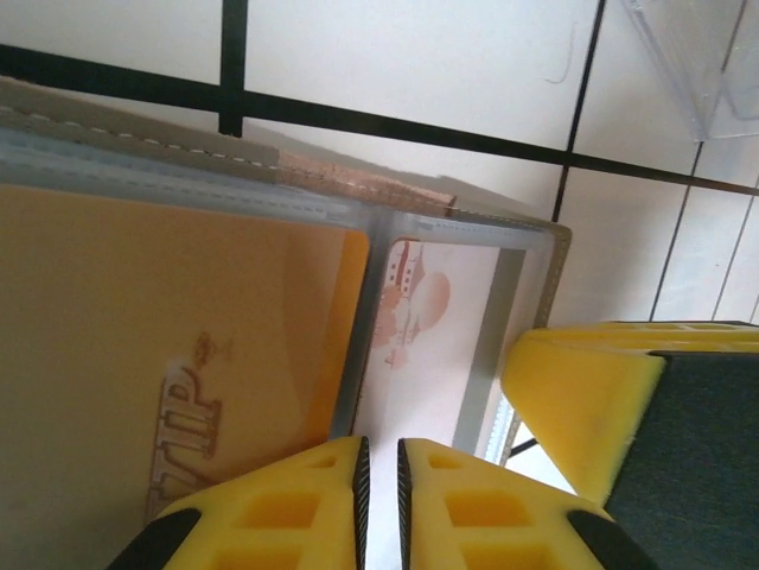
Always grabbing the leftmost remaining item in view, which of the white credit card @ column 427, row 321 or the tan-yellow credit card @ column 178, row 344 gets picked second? The white credit card
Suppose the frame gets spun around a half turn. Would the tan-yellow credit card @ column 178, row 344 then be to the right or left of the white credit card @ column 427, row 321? Right
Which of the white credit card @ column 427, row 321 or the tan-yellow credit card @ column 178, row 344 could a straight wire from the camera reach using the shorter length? The tan-yellow credit card
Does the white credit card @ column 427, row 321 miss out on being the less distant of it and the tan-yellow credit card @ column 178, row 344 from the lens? Yes
